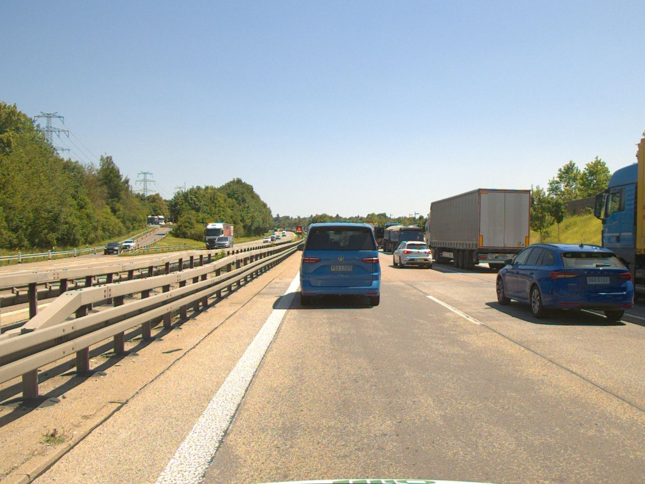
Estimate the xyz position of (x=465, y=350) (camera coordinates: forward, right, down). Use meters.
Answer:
(8.93, 1.97, 1.43)

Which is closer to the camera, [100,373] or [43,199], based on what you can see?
[100,373]

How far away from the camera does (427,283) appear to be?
74.4 ft

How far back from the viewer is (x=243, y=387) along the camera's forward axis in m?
7.05

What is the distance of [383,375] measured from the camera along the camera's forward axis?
733 centimetres

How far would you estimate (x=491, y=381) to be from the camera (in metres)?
6.95

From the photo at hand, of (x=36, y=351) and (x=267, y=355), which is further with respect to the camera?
(x=267, y=355)

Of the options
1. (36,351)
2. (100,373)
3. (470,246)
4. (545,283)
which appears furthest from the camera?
(470,246)

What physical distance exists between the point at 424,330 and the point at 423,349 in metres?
1.91

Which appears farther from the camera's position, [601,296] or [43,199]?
[43,199]

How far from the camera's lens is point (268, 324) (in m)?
11.8

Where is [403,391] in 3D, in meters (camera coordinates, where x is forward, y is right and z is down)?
(6.58, 0.82, 1.44)

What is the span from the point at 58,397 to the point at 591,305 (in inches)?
358

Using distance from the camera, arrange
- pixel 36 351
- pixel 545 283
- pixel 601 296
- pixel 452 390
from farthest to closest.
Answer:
1. pixel 545 283
2. pixel 601 296
3. pixel 452 390
4. pixel 36 351

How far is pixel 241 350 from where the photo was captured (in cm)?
911

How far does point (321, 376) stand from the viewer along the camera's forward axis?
730cm

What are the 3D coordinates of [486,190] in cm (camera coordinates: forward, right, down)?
(3146, 801, -239)

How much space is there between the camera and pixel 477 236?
31.7m

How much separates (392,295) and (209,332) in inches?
308

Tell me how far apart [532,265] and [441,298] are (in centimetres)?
367

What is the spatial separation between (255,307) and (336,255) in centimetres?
229

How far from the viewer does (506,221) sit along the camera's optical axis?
31470 millimetres

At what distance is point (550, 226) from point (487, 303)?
53320mm
